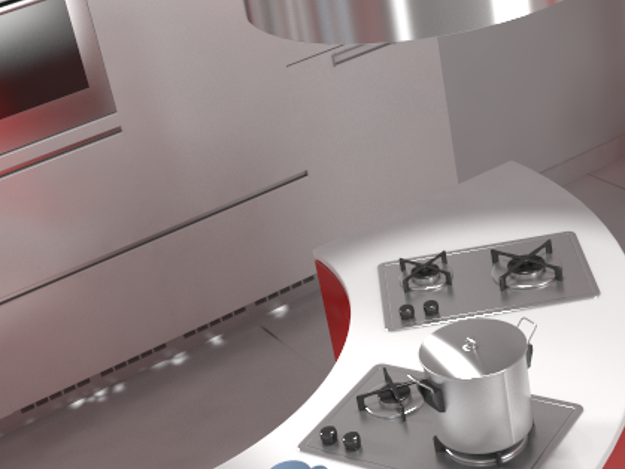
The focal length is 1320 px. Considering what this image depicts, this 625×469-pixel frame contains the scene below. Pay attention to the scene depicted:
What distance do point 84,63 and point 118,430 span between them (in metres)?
1.16

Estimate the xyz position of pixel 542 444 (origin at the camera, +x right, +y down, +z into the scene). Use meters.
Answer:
(0.41, 0.37, 2.32)

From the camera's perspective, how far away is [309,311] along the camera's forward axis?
465cm

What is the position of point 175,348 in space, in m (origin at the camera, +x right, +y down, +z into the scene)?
(-0.47, 0.39, 4.54)

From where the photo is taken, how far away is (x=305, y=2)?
81.1 inches

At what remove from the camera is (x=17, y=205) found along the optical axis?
403 centimetres

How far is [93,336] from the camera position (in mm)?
4308

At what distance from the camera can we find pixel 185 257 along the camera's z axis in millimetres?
4393

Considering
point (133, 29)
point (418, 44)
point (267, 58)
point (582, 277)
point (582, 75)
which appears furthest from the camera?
point (582, 75)

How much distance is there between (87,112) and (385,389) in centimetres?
187

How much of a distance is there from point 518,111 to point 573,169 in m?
0.39

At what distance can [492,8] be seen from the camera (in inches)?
78.9

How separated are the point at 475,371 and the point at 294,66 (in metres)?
2.33

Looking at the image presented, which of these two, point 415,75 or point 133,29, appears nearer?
point 133,29

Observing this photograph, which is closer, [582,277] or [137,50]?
[582,277]

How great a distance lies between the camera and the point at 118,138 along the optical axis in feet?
13.6

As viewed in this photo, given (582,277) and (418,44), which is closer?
(582,277)

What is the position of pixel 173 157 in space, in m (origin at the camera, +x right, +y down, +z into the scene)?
(-0.44, -0.25, 4.25)

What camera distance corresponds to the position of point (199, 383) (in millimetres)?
4371

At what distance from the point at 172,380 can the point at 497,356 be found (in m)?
2.33

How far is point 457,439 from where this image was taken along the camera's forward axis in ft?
7.48

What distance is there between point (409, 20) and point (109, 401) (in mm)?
2656

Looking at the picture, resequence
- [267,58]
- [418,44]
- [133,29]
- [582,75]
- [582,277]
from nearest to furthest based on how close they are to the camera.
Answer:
[582,277] → [133,29] → [267,58] → [418,44] → [582,75]
